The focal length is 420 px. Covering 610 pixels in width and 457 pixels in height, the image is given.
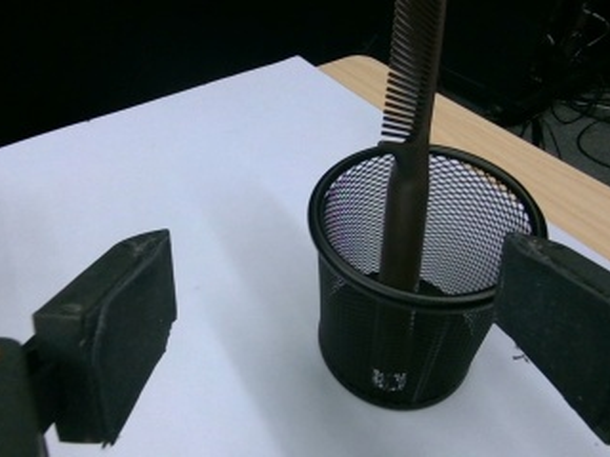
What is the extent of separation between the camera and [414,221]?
164 mm

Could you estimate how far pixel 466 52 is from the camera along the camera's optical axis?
1.565m

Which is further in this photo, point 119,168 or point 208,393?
point 119,168

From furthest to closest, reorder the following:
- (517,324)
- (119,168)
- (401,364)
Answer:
(119,168) → (401,364) → (517,324)

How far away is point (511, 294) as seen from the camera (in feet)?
0.296

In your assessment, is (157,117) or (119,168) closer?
(119,168)

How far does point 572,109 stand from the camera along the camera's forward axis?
1.576 metres

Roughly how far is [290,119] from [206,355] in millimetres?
247

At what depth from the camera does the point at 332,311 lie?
0.585ft

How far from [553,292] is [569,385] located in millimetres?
17

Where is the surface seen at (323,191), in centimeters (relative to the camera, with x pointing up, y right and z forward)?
(1.6, 0.8, 17.5)

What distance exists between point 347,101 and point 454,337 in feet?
1.023

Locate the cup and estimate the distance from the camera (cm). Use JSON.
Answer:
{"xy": [416, 317], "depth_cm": 14.5}

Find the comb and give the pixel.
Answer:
(412, 143)

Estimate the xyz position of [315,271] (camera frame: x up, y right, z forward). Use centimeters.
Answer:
(-2.8, 0.7, 26.7)

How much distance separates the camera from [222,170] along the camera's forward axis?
34.5 centimetres

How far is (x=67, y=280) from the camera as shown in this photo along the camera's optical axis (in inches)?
10.58

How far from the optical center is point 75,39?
637 millimetres

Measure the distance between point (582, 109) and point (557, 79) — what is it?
0.161m
